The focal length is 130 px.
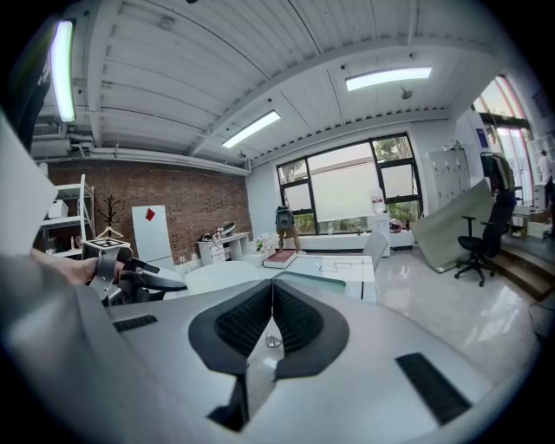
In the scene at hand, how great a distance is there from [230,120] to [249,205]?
2.822 m

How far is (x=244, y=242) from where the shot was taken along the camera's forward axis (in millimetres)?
3363

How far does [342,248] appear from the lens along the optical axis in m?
2.811

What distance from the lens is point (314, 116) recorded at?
7.085 feet

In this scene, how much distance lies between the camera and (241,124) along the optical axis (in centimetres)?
217.6

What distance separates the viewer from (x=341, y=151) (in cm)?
288.2

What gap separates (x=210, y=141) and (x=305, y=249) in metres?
3.518

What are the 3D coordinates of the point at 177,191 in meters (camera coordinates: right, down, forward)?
(-2.205, -0.590, 2.497)

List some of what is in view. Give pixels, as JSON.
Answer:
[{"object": "white chair", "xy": [220, 275]}]

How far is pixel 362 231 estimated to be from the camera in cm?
273.1

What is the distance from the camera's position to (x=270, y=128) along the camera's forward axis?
8.101ft

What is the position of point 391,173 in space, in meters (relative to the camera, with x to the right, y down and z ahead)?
(2.630, -1.009, 2.294)

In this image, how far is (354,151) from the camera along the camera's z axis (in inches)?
106.62

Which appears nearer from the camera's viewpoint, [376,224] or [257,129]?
[257,129]

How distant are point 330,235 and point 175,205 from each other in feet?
12.094

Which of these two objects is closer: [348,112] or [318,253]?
[348,112]

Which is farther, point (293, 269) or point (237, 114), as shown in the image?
point (237, 114)

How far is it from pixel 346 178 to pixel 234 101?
2.838 m
